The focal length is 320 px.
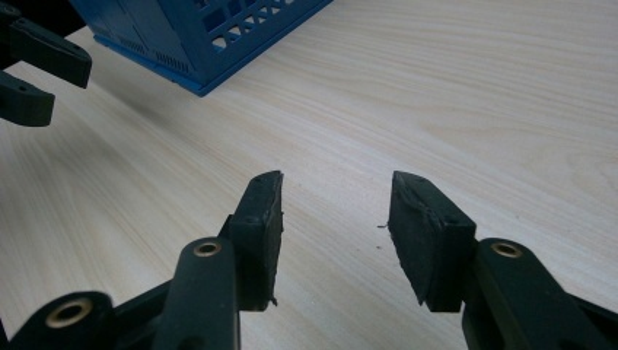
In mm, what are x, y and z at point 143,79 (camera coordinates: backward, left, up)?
(-313, 164, 94)

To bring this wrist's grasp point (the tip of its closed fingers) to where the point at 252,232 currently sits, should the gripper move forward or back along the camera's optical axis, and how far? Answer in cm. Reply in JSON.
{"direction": "back", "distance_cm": 4.1}

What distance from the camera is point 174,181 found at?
8.48 inches

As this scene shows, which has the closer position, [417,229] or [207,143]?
[417,229]

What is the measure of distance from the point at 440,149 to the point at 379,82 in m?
0.08

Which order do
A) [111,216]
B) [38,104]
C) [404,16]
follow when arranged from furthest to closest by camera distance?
[404,16] > [111,216] > [38,104]

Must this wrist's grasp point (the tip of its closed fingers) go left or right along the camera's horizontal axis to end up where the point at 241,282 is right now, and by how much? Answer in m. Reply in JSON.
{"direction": "left", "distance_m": 0.024}

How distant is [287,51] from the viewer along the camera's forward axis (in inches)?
11.50

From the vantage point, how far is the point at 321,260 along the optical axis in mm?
160

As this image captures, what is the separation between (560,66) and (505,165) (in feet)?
0.33

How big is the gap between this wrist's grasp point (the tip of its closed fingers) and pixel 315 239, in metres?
0.06

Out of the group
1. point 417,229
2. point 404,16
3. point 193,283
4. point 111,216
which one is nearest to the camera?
point 193,283

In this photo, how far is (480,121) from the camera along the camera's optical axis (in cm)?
19.7

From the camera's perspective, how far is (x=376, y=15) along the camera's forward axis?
11.99 inches

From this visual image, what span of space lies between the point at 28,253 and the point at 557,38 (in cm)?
39.3

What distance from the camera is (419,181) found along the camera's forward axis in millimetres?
90

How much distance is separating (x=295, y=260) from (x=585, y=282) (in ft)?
0.42

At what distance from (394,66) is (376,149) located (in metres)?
0.09

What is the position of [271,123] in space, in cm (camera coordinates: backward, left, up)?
(-23.4, 2.7, 3.8)

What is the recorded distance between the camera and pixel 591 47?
219 mm

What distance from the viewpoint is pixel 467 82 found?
221 millimetres

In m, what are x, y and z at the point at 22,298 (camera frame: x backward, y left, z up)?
(-0.180, 0.163, -0.071)

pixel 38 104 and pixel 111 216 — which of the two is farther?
pixel 111 216

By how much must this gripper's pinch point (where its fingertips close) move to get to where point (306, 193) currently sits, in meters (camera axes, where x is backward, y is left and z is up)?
(-0.076, 0.010, -0.004)

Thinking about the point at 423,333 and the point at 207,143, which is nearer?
the point at 423,333

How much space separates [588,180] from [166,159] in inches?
10.07

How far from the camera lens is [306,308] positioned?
0.15 metres
